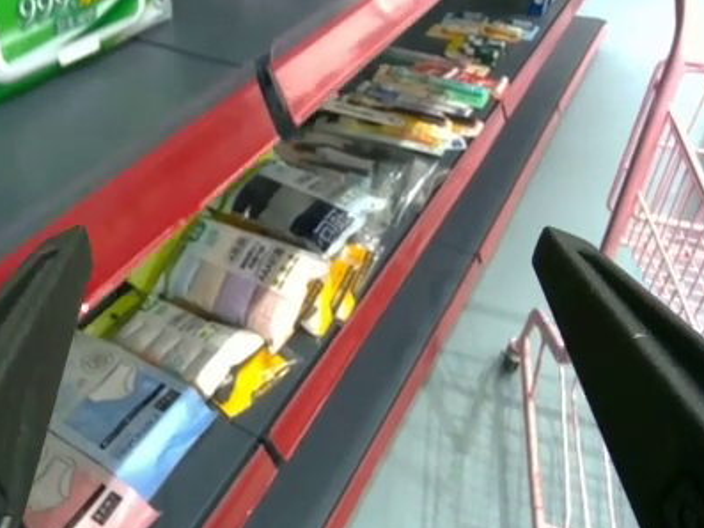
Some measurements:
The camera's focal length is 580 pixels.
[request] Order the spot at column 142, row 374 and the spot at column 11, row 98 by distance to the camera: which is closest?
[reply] The spot at column 11, row 98
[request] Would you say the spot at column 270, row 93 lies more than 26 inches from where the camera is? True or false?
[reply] False
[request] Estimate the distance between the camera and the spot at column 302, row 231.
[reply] Approximately 29 inches
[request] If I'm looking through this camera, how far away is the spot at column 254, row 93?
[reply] Approximately 13 inches
